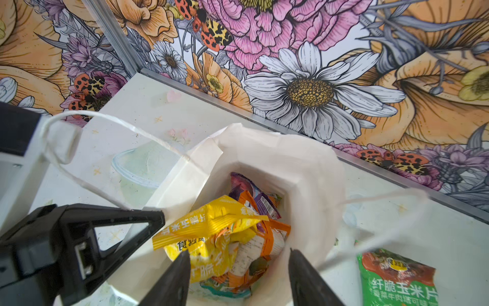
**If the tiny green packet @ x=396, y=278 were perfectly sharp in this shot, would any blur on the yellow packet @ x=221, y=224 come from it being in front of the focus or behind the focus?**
In front of the focus.

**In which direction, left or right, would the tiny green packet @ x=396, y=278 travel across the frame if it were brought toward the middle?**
Left.

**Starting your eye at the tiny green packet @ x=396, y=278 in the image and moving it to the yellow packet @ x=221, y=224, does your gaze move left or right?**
Left.

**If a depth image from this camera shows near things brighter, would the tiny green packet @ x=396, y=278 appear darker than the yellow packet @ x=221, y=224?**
Yes.

